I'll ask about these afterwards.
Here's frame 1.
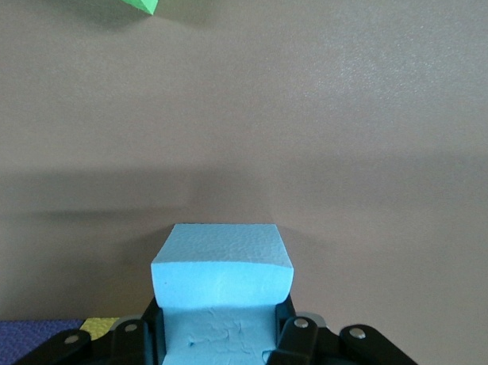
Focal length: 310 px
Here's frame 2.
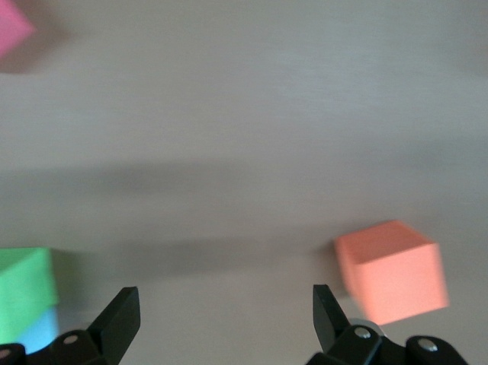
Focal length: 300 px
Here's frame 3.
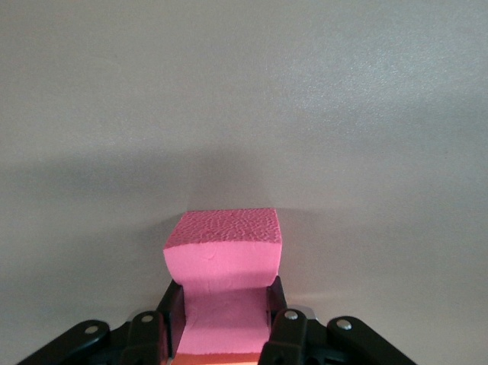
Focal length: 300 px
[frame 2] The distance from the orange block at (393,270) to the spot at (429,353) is 6.3 inches.
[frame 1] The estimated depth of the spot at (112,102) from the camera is 6.6 inches.
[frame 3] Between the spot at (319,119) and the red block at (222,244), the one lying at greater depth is the spot at (319,119).
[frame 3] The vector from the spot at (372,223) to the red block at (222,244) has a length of 4.4 inches.
